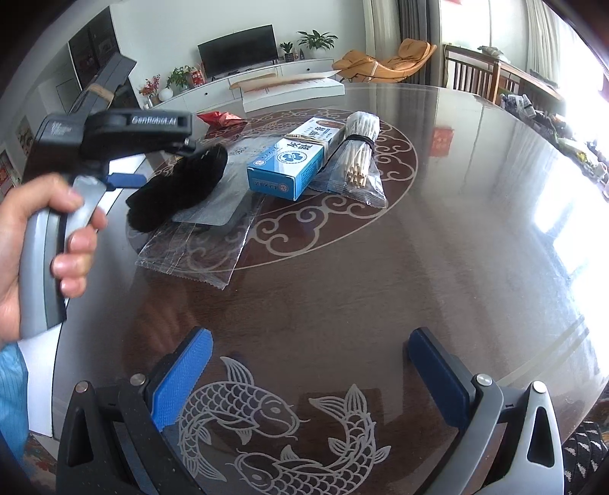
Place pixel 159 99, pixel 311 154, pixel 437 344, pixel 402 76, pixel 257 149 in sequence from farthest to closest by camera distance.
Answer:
1. pixel 159 99
2. pixel 402 76
3. pixel 257 149
4. pixel 311 154
5. pixel 437 344

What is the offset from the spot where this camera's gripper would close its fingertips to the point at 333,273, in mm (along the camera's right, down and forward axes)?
(15, -29, 14)

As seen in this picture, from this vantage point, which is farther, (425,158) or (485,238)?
(425,158)

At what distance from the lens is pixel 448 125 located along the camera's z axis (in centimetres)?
27.1

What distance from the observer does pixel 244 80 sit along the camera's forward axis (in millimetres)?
1991

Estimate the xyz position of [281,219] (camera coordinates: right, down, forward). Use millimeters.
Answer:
(-20, -33, 178)

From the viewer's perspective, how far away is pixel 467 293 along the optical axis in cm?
12.1

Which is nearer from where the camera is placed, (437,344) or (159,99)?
(437,344)

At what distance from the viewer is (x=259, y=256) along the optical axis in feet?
0.52

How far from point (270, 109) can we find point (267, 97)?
0.03 meters

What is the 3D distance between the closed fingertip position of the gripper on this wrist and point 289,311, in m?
0.01

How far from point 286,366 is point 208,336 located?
4.3 cm

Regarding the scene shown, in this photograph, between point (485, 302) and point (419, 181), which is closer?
point (485, 302)

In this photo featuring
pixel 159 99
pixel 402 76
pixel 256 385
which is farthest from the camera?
pixel 159 99

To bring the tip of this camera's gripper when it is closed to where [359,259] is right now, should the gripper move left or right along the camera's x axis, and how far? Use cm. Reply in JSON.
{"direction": "right", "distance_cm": 3.1}

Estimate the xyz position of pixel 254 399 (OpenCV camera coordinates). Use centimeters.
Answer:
(-2.8, 7.1, 10.4)

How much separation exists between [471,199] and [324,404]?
0.20 m

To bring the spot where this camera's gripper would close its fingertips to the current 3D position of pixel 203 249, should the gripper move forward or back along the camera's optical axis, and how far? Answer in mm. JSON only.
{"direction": "forward", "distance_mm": 41}

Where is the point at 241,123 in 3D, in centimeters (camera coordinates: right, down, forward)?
(-11.4, -23.4, 33.8)

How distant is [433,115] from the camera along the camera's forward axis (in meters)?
0.30

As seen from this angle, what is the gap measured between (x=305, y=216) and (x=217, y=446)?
165mm

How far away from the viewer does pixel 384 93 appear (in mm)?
386

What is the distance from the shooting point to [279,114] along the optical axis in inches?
13.33

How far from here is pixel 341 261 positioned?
147 millimetres

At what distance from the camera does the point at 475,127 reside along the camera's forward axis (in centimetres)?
27.2

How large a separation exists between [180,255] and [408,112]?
385 mm

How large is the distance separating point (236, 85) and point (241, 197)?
257.7 cm
